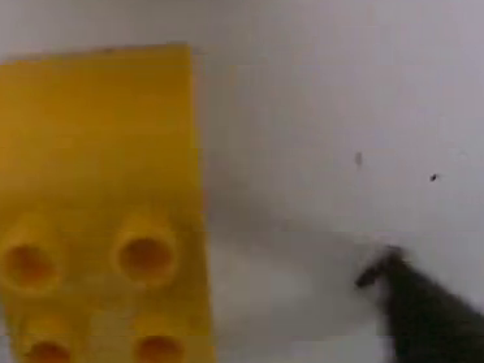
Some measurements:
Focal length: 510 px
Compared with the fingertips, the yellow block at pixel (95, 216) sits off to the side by 1.1 cm left.
